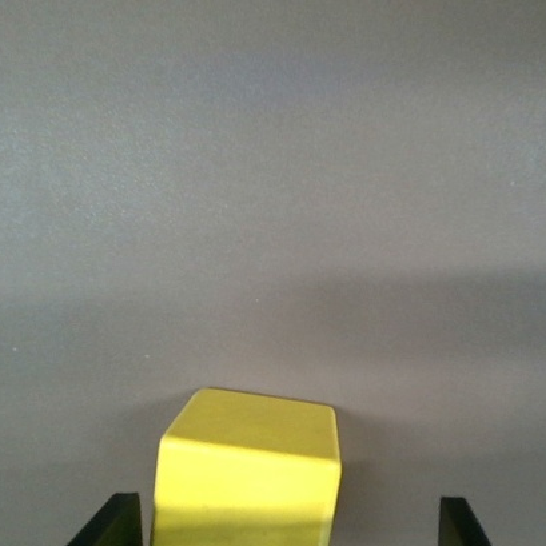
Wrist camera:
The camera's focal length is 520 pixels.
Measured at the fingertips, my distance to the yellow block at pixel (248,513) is 0.9 in.
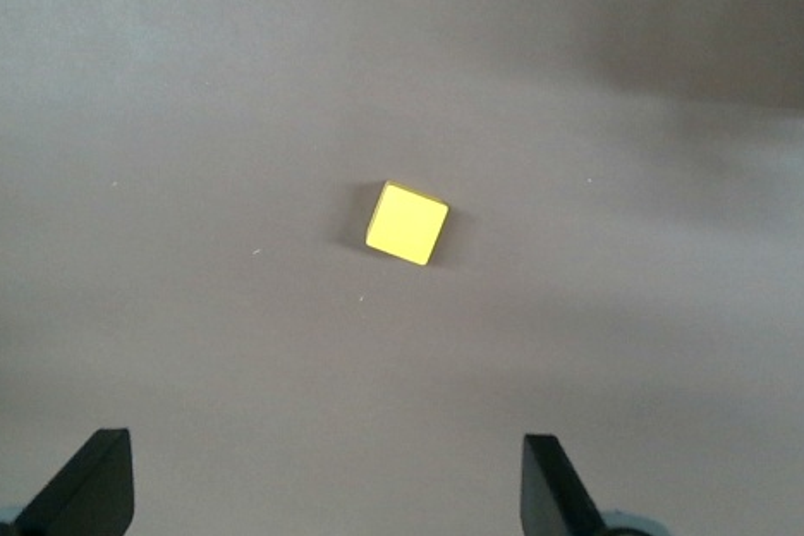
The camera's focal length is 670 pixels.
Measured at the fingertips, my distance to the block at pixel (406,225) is 13.9 in.
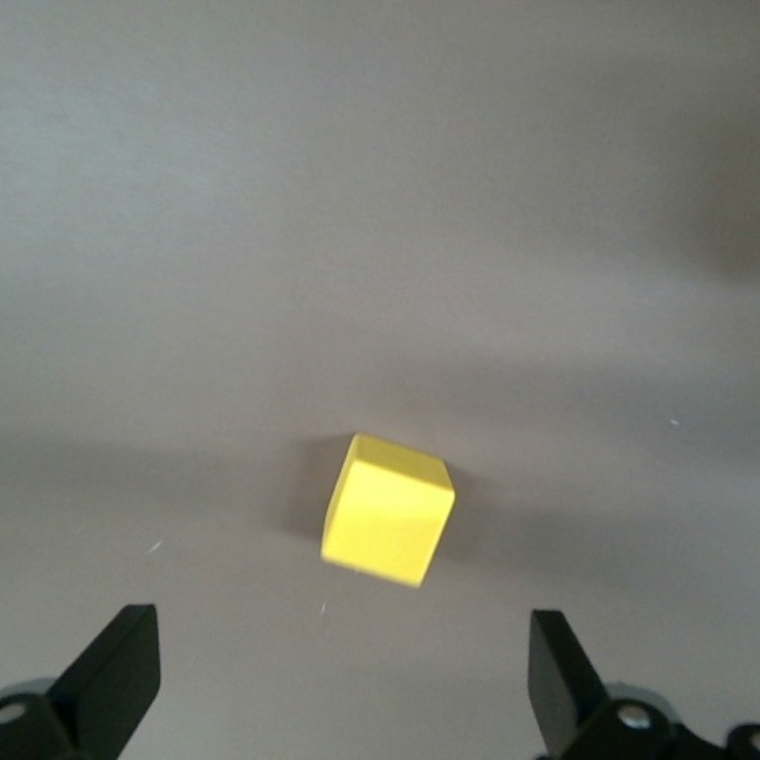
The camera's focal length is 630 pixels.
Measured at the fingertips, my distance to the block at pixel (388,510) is 5.0 in.
